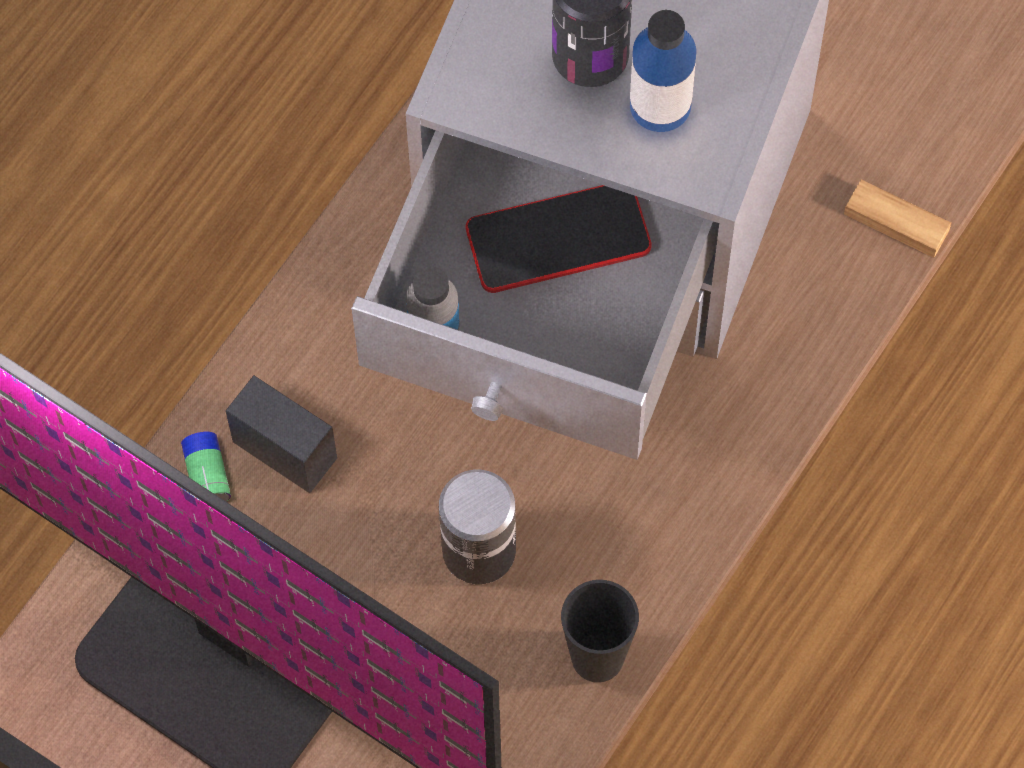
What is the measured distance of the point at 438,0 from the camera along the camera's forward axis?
157.08 inches

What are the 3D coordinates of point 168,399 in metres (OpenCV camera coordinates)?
(-0.404, 0.018, 3.785)

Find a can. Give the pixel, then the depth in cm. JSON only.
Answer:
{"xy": [478, 526], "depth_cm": 276.6}

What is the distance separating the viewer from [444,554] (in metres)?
2.855

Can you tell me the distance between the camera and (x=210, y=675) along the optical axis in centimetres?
283.3

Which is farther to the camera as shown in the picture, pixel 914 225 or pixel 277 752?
pixel 914 225

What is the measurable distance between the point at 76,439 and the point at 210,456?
0.401m

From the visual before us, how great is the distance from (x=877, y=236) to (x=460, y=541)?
1.724ft

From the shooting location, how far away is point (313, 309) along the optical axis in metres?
2.980

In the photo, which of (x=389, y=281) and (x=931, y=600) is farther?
(x=931, y=600)

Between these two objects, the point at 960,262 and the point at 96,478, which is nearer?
the point at 96,478

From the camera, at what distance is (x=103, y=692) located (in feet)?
9.287

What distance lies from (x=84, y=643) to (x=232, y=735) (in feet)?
0.519

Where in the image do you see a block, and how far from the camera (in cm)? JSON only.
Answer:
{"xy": [897, 218], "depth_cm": 299.1}

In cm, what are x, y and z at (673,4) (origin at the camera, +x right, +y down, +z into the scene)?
(13.9, -32.6, 276.9)

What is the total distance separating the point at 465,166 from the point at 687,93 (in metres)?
0.267

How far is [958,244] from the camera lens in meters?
3.856

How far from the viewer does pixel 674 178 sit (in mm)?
2704

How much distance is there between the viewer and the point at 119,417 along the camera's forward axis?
12.392 feet
